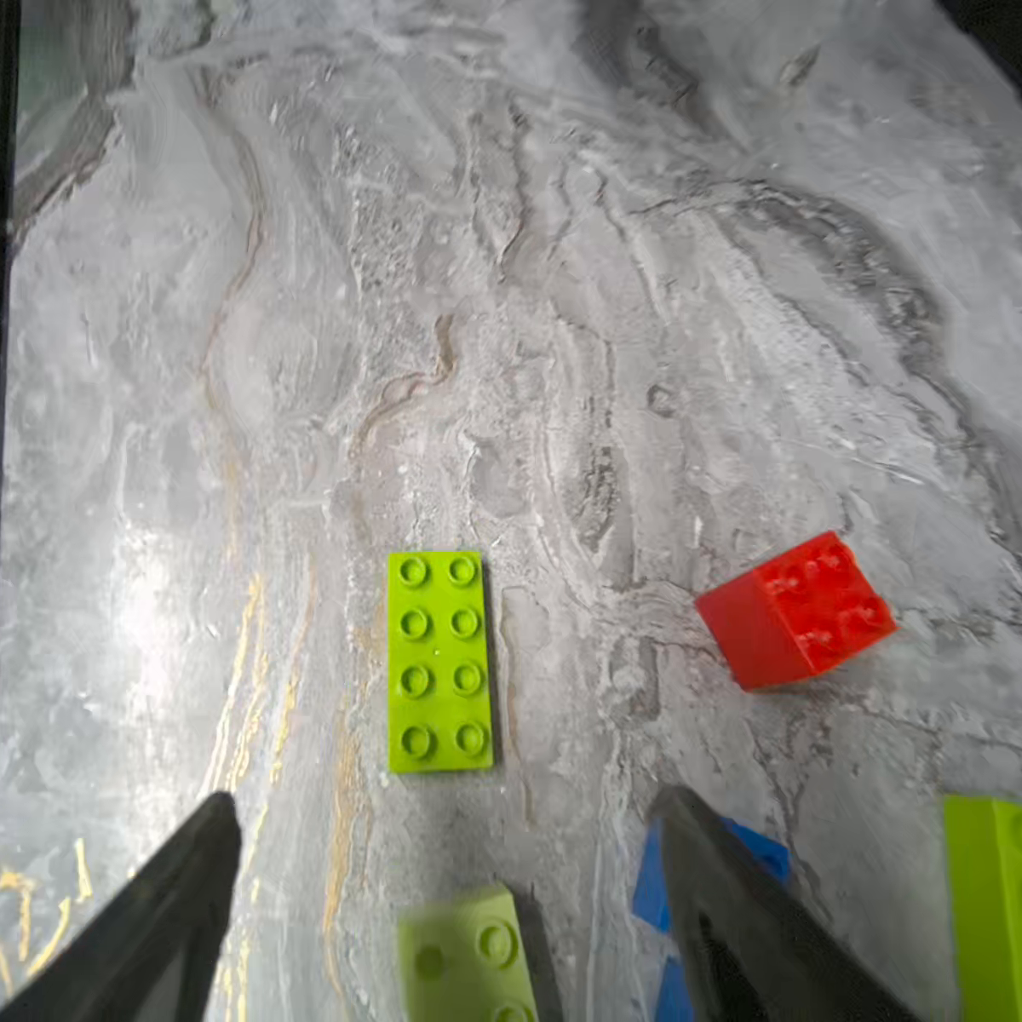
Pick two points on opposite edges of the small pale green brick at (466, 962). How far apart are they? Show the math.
True size: about 3.2 cm
Edges: (401, 976), (524, 951)
Size in pixels = sqrt((524 - 401)^2 + (976 - 951)^2) = 126 px
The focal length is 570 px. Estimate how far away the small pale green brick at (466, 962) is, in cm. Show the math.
Depth = focal length * true size / size in pixels = 570 * 3.2 / 126 = 14.5 cm
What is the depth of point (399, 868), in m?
0.168
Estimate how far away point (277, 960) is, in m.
0.157
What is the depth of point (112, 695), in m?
0.178
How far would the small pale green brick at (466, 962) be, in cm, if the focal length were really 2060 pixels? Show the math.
Depth = focal length * true size / size in pixels = 2060 * 3.2 / 126 = 52.3 cm
